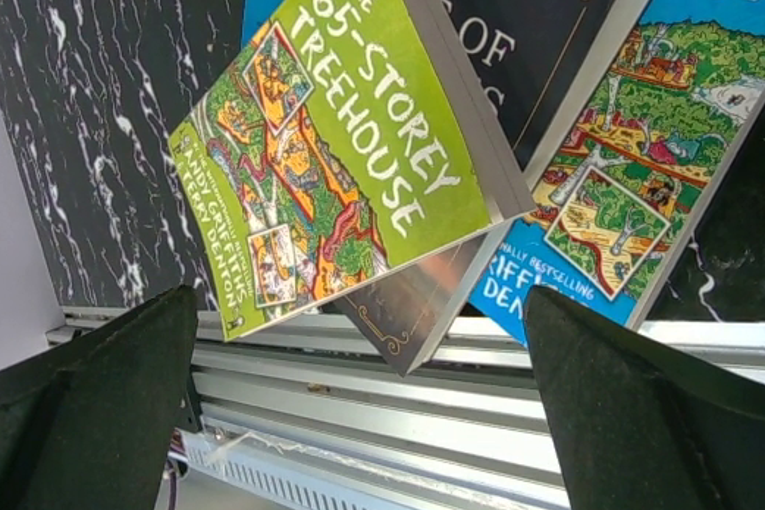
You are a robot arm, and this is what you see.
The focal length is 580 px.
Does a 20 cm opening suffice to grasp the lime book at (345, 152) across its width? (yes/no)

Yes.

